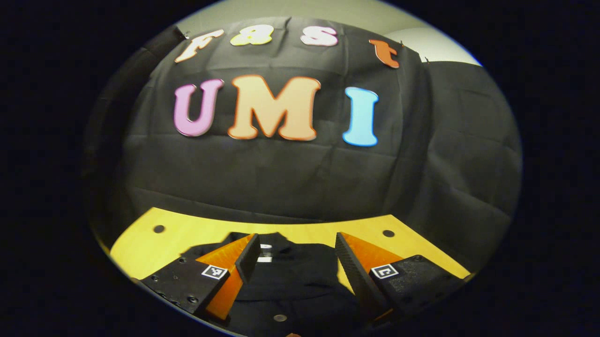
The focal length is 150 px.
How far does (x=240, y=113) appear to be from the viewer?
48.8 centimetres

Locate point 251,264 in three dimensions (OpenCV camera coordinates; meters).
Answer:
(-0.042, 0.093, 0.099)

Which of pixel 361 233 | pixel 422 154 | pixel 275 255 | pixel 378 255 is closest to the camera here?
pixel 378 255

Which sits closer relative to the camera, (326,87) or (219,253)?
(219,253)

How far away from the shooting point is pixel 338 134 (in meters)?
0.51

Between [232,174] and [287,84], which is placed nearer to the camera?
[287,84]

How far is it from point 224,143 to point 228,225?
1.126ft

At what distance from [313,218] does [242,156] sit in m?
0.40

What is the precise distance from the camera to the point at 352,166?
1.748 feet

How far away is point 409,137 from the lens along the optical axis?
0.49 m

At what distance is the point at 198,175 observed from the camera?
533 millimetres

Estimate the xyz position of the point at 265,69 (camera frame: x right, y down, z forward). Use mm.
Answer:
(-141, -457, 453)

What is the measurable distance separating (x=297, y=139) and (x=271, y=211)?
339mm

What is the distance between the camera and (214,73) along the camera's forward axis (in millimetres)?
445

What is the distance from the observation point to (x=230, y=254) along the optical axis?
0.09 m

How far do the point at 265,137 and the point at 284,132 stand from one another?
0.232 ft

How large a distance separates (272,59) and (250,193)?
2.120ft

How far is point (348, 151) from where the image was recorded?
1.713 ft

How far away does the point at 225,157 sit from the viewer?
525 mm

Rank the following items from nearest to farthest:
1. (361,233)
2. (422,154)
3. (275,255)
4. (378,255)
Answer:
1. (378,255)
2. (275,255)
3. (361,233)
4. (422,154)

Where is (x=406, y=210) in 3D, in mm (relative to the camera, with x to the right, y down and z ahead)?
(516, 225, 562)

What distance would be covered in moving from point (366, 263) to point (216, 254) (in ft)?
0.37

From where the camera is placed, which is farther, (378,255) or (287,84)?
(287,84)
